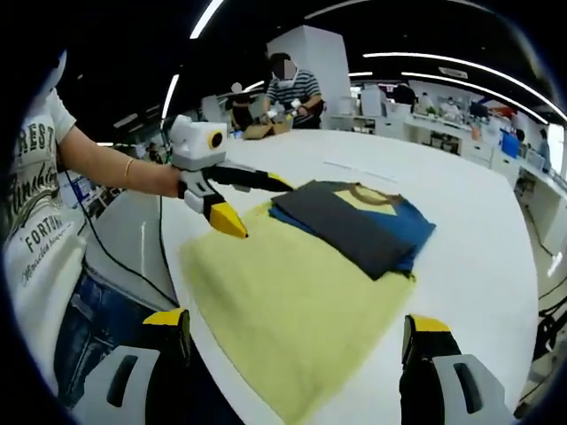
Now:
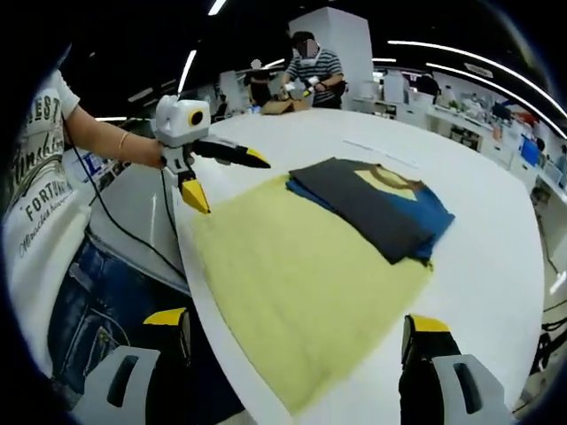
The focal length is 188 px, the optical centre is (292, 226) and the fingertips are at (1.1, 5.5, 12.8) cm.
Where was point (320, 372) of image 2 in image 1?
[312, 387]
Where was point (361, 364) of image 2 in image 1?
[353, 375]
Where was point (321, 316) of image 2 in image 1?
[309, 334]
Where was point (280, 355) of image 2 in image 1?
[272, 371]
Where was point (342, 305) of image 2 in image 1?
[328, 322]
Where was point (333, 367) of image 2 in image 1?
[325, 381]
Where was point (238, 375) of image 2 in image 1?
[234, 391]
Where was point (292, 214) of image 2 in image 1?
[276, 240]
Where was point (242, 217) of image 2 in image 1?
[228, 245]
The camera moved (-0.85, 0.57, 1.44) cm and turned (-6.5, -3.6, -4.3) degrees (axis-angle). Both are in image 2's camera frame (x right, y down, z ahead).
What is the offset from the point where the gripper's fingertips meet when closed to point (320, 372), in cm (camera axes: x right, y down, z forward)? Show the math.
In image 1: (312, 387)
Lens distortion: too large to triangulate
Depth by eye ≈ 14.0 cm
Right of the camera ≈ 2.6 cm
Down from the camera ≈ 14.1 cm
Offset = (right, down, depth) - fingertips = (2.6, 14.1, 14.0) - (1.1, 5.5, 12.8) = (1.5, 8.6, 1.2) cm
Between the fingers? no
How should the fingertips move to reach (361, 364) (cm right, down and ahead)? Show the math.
In image 1: (353, 375)
Lens distortion: too large to triangulate
Depth by eye ≈ 13.8 cm
Right of the camera ≈ 6.7 cm
Down from the camera ≈ 13.5 cm
Offset = (right, down, depth) - fingertips = (6.7, 13.5, 13.8) - (1.1, 5.5, 12.8) = (5.6, 8.0, 1.0) cm
Between the fingers? no
